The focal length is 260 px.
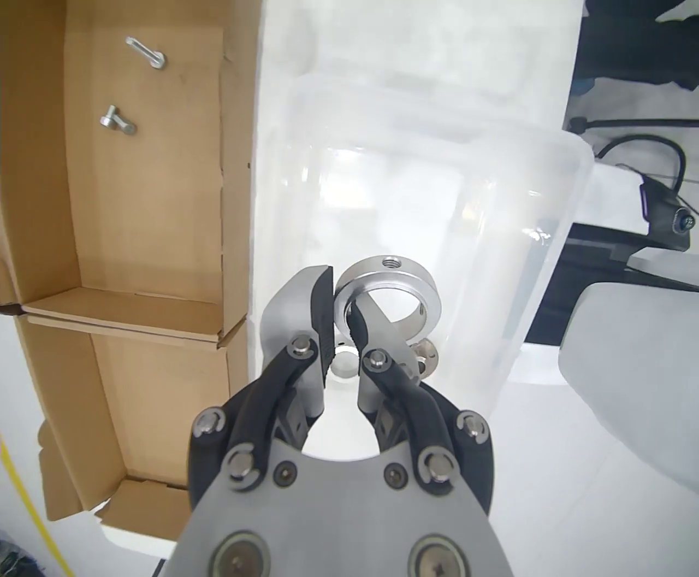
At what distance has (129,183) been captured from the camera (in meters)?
0.257

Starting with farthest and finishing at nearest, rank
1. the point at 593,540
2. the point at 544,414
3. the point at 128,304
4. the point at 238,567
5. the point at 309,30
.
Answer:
the point at 593,540
the point at 544,414
the point at 128,304
the point at 309,30
the point at 238,567

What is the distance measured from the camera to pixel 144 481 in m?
0.375

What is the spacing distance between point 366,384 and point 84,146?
1.191ft

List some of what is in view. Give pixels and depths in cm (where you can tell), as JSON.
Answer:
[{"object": "tub", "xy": [551, 180], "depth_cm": 19.7}, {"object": "boxes", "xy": [148, 230], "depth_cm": 27.0}, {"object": "ring", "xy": [387, 295]}]

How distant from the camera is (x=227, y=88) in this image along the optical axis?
0.180 metres

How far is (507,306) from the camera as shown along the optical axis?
281 mm

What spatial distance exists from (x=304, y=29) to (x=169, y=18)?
0.125 meters

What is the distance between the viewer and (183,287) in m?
0.287

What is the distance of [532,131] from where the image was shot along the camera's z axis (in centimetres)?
23.3

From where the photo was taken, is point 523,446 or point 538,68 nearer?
point 538,68

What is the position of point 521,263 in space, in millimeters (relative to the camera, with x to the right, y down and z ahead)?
(188, -30, 266)

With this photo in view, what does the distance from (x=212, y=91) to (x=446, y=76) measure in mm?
213

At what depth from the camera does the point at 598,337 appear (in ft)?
0.958

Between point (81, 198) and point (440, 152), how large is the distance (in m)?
0.375

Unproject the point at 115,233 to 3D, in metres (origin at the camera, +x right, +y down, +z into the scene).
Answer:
(-0.246, -0.065, 0.272)

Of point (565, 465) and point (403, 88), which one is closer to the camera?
point (403, 88)

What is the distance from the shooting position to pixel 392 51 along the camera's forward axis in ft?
0.714
